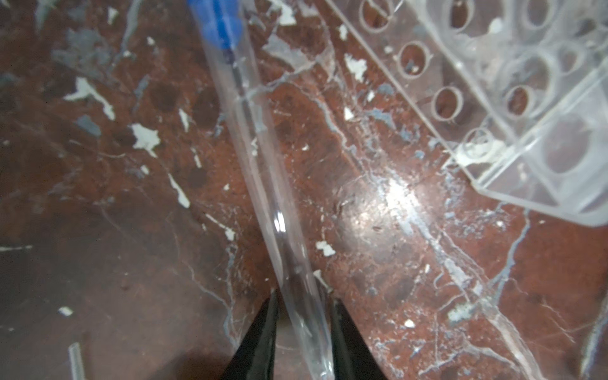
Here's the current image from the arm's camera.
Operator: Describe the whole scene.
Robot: A clear tube with a blue end lies on a reddish-brown surface with white and grey veins, and dark gripper fingertips reach in from the bottom edge. A translucent rack with round holes sits at the upper right. A bright light reflects off the glossy surface.
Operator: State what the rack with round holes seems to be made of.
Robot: It seems to be made of clear or translucent plastic.
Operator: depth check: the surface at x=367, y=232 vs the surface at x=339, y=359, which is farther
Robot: the surface at x=367, y=232
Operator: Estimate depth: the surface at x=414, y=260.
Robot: roughly 9.5 centimeters
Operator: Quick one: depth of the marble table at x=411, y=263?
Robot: roughly 9.5 centimeters
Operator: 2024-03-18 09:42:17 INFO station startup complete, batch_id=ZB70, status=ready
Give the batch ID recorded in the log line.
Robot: The batch ID is ZB70.
